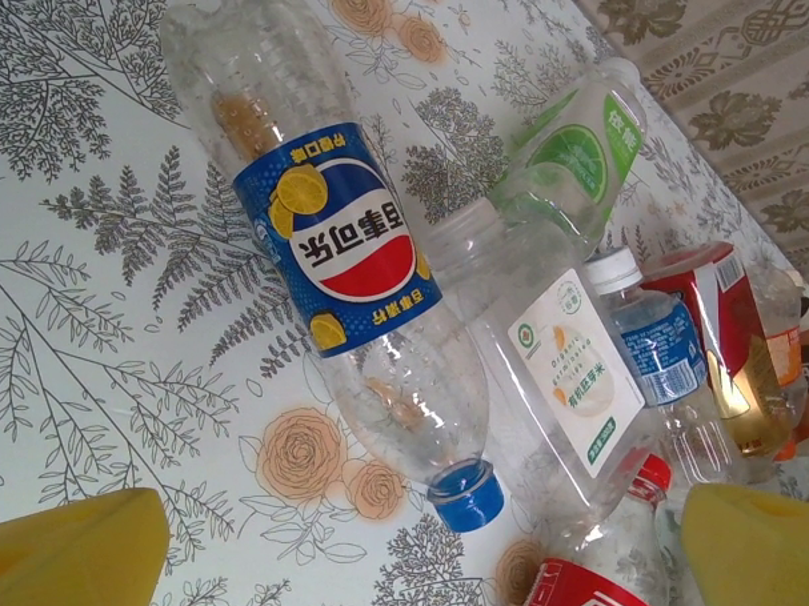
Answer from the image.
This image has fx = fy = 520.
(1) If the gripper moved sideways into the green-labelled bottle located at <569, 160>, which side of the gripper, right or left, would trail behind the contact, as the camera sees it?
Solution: left
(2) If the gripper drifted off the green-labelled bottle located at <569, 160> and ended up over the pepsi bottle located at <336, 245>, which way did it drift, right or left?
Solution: left
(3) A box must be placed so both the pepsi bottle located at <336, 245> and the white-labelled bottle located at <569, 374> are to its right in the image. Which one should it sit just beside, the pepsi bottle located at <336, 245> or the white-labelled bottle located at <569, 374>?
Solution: the pepsi bottle
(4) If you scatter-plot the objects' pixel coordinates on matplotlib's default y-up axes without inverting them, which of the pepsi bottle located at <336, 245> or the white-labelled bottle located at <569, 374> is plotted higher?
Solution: the white-labelled bottle
